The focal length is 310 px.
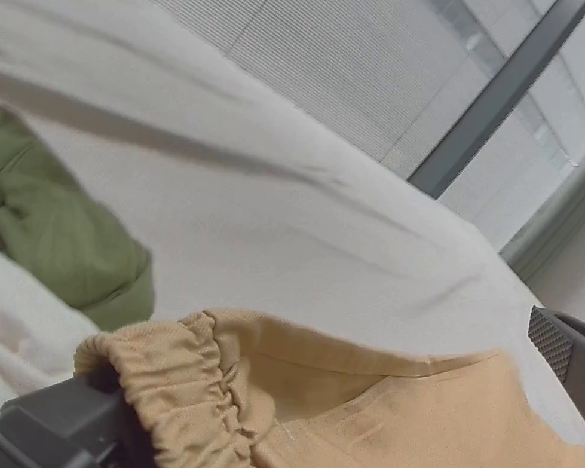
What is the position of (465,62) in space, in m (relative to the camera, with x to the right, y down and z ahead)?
(0.679, -0.683, 0.982)

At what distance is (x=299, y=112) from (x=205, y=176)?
58.5 cm

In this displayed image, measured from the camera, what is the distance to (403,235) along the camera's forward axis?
0.576 metres

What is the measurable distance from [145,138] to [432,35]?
3.613 ft

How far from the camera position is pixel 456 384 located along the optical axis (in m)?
0.269

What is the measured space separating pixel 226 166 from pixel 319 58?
0.788 metres

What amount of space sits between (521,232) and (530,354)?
52.51 inches

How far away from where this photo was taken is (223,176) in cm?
33.9

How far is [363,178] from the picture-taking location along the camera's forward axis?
28.24 inches

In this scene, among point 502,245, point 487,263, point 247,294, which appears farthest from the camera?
point 502,245

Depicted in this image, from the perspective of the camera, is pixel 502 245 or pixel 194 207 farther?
pixel 502 245

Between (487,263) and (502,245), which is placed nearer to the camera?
(487,263)

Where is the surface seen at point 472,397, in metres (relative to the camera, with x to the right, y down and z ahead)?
(0.165, 0.173, 0.264)

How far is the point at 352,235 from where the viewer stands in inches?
16.98

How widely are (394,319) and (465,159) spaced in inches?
42.83

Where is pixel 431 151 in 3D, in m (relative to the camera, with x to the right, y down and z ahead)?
(0.600, -0.351, 1.226)

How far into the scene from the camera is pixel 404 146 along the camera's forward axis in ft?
3.898

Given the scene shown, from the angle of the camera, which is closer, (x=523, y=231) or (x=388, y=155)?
(x=388, y=155)

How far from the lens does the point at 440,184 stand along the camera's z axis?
119.6 centimetres

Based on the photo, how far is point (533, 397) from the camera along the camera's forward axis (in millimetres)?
350

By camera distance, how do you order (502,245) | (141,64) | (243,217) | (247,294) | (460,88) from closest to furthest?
(247,294) → (243,217) → (141,64) → (460,88) → (502,245)

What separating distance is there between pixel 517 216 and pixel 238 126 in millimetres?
1626

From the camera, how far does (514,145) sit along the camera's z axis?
3.769ft
